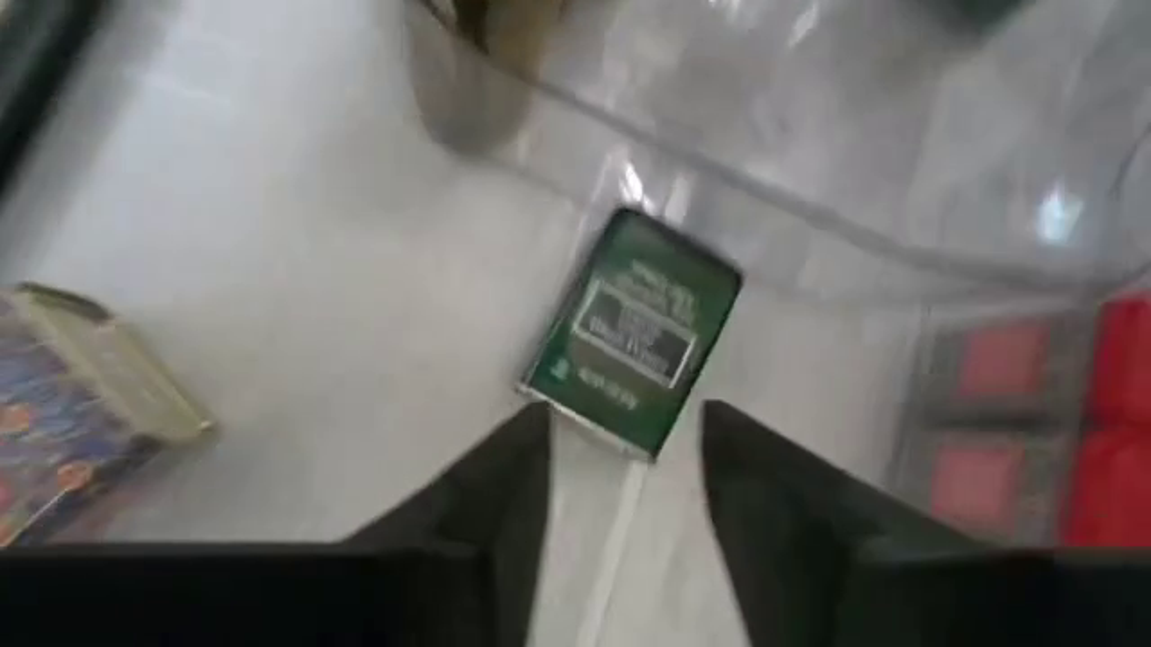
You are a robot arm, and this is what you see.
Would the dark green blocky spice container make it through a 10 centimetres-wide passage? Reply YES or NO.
YES.
